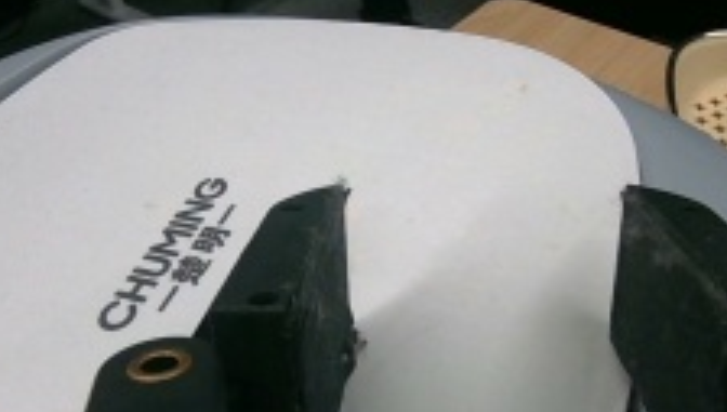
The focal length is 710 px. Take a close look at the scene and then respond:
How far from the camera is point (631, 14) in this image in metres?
1.23

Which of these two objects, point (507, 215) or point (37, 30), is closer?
point (507, 215)

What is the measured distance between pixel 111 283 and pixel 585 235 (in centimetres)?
6.7

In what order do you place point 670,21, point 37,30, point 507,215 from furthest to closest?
point 37,30, point 670,21, point 507,215

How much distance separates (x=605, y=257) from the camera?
96 millimetres

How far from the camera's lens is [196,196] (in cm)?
12.0

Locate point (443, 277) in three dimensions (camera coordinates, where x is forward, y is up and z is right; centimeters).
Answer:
(9.2, -0.9, 1.1)

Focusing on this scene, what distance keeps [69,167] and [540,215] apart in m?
0.08

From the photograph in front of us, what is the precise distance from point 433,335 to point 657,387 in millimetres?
27

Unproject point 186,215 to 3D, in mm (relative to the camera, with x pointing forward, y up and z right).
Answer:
(117, -2, -28)

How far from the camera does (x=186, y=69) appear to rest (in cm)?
17.0

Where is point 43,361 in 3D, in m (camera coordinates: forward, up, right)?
(0.089, -0.019, -0.039)

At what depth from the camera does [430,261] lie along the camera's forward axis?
94 mm

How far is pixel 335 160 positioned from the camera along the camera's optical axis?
123 millimetres

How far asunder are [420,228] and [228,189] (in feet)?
0.12

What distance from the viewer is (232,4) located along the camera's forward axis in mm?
2076

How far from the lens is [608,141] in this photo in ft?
0.42

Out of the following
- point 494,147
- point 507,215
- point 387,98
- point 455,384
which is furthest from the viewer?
point 387,98

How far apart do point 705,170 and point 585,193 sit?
0.04m

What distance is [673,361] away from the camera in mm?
69

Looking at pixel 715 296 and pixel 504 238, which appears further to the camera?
pixel 504 238

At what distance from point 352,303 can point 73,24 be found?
2273 millimetres
